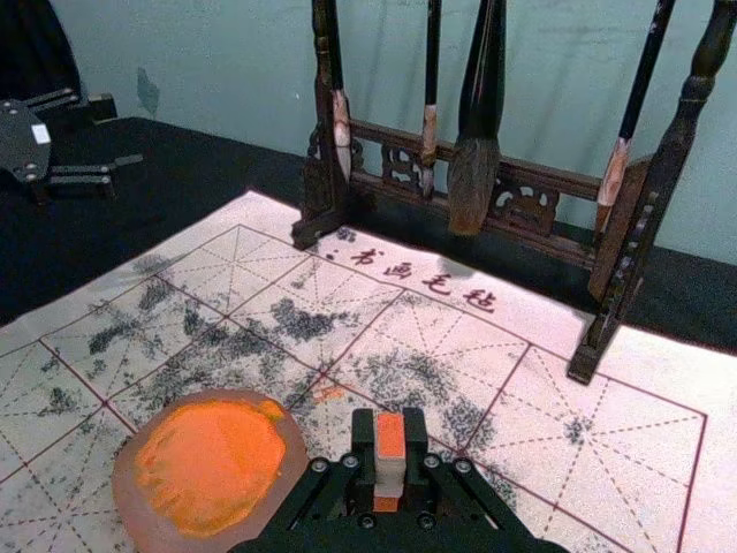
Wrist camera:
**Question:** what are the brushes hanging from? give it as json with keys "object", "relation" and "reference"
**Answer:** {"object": "brushes", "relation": "hanging on", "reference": "dark wooden rack"}

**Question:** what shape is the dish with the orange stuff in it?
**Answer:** round

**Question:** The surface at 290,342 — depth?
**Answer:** 31.8 centimetres

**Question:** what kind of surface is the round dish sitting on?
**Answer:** a white calligraphy mat with grid lines and dark smudges

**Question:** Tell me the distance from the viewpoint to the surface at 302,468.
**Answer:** 23.0 centimetres

